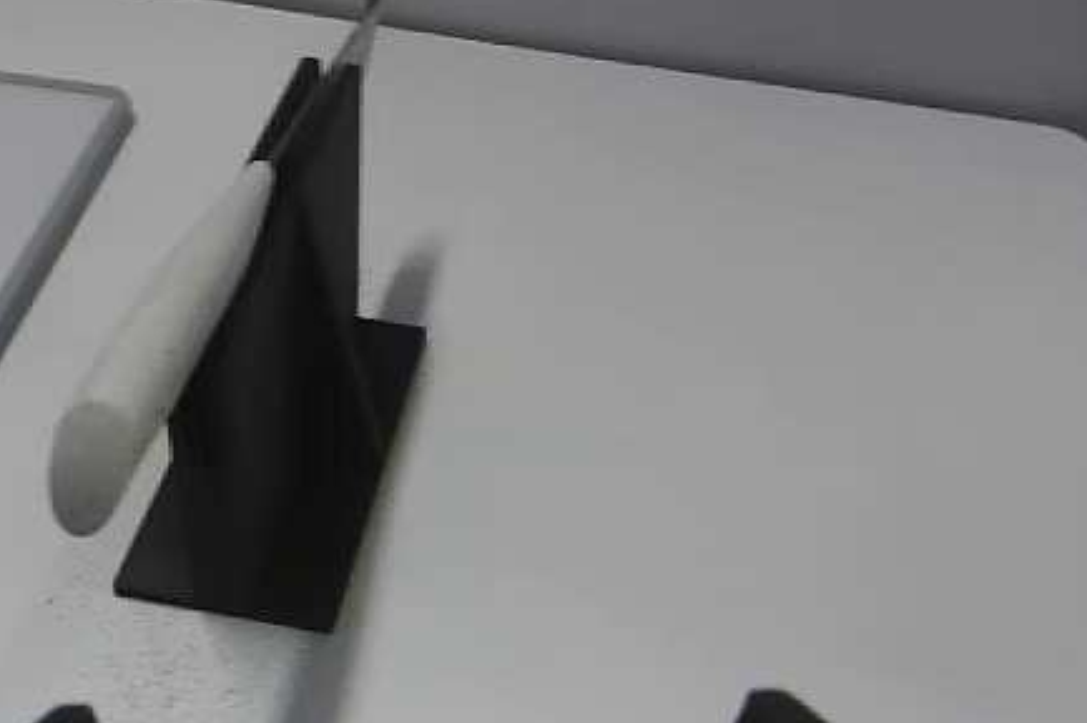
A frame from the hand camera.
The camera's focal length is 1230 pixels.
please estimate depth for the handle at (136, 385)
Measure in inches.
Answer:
Depth: 11.2in.
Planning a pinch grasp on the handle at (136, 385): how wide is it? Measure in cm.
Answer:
Approximately 2.0cm.
